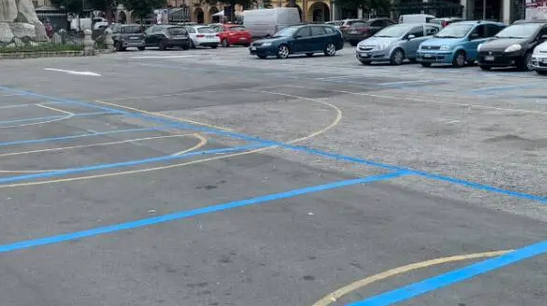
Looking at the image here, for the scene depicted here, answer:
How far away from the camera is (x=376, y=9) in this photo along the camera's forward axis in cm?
5293

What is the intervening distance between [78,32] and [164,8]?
37.0 m

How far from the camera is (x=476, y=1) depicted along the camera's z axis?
5176 cm

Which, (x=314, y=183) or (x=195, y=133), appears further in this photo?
(x=195, y=133)

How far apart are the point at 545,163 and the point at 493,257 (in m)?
3.79

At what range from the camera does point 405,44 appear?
27213mm

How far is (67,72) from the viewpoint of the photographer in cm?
2530

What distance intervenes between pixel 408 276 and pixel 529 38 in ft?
65.2

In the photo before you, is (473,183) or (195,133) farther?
(195,133)

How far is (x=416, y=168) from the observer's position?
8.69m

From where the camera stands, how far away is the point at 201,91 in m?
17.9

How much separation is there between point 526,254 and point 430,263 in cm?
75

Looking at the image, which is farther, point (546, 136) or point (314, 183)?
point (546, 136)

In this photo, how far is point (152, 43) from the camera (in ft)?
148

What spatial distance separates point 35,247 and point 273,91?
1199 cm

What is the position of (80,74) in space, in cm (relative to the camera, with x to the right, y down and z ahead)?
(-618, -252, 2427)

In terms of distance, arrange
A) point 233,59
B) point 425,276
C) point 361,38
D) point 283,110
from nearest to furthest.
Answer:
point 425,276 < point 283,110 < point 233,59 < point 361,38

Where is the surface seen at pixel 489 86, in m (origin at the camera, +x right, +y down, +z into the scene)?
(5.22, -1.60, 18.04)

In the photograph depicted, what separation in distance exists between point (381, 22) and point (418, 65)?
1790 centimetres

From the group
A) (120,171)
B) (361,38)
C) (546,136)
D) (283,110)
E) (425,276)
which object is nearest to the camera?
(425,276)

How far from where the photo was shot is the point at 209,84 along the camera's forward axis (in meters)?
19.9

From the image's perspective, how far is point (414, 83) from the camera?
19331 millimetres

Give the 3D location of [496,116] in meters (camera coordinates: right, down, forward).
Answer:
(3.81, -0.62, 12.74)
